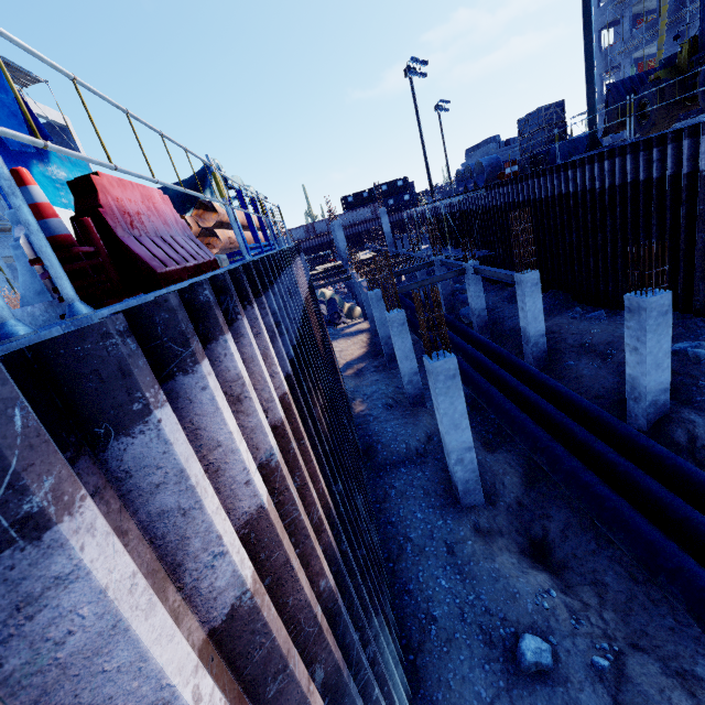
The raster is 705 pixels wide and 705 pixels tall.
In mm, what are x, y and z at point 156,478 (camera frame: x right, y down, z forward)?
(-689, 444, 1242)

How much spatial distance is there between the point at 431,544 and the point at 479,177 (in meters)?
24.0

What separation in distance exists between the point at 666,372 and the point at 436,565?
714 cm

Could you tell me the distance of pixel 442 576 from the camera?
25.3ft

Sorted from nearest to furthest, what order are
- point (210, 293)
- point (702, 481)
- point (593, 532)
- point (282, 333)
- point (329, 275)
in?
point (210, 293)
point (282, 333)
point (702, 481)
point (593, 532)
point (329, 275)

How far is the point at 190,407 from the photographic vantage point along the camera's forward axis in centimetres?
167

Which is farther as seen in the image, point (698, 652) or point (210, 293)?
point (698, 652)

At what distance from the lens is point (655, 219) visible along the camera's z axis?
1184 cm

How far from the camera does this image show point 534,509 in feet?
30.9

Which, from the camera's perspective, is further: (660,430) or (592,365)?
(592,365)

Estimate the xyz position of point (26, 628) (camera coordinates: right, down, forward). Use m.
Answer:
(-0.68, 0.57, 0.73)

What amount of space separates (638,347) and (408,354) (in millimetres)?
6673

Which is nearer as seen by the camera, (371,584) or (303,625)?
(303,625)

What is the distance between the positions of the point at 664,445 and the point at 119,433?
1116 centimetres

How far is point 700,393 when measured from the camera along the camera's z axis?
9.09 m

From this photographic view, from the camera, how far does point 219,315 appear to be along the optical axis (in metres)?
2.18

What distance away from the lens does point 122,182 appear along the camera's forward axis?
2.75m

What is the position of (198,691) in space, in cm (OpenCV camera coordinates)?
(-46, 100, 104)

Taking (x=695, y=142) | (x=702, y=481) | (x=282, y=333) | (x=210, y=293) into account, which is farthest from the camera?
(x=695, y=142)

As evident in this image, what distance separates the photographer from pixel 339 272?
1252 inches

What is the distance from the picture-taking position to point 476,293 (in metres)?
17.8

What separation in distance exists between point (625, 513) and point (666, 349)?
4.30 m

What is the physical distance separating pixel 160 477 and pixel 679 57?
2105cm
